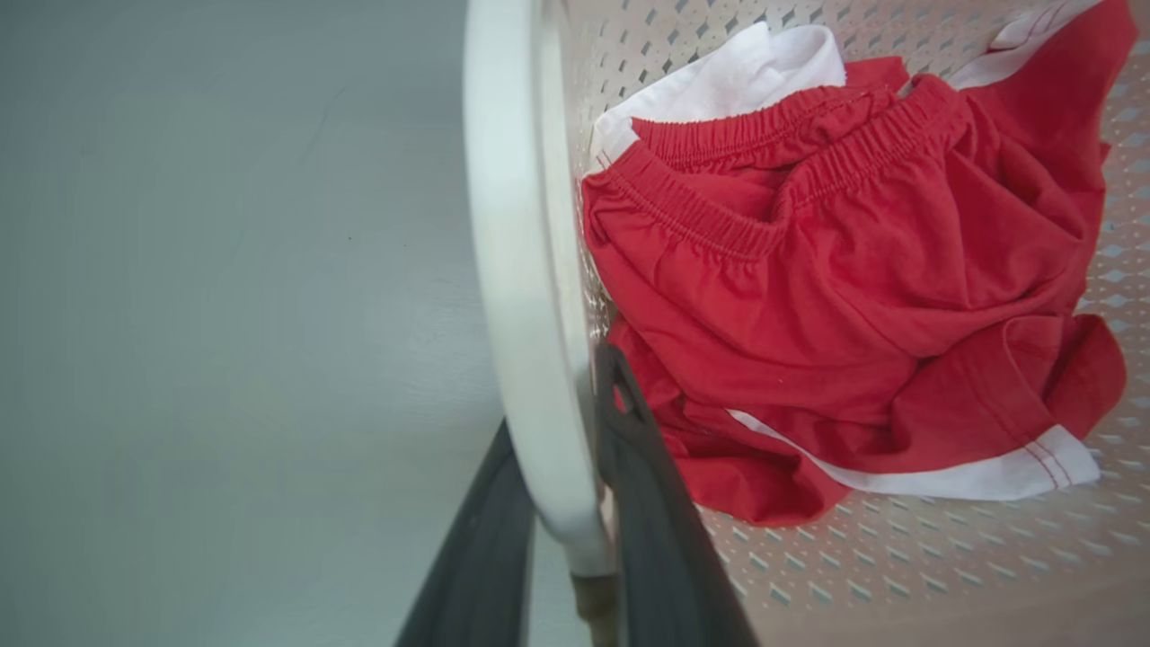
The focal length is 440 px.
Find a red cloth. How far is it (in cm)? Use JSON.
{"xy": [853, 296], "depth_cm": 16.9}
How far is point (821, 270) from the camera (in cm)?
16.9
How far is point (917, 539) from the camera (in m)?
0.17
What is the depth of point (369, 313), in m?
0.22
